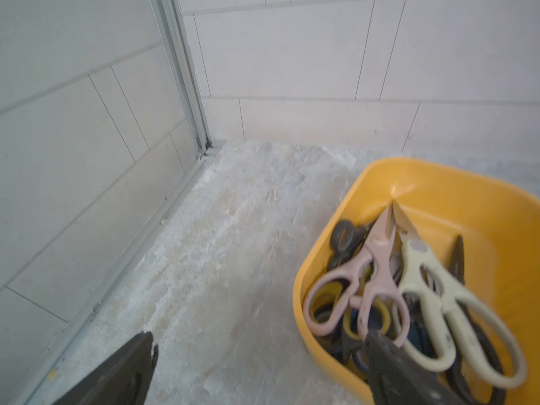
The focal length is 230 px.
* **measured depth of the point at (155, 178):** 14.8 inches.
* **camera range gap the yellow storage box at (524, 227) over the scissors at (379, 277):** 1.4 inches.
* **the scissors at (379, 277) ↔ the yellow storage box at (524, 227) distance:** 6.3 inches.
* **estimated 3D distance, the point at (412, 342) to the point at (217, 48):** 17.8 inches.
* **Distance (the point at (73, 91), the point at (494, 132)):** 22.3 inches.
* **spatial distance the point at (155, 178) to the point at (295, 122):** 10.4 inches.
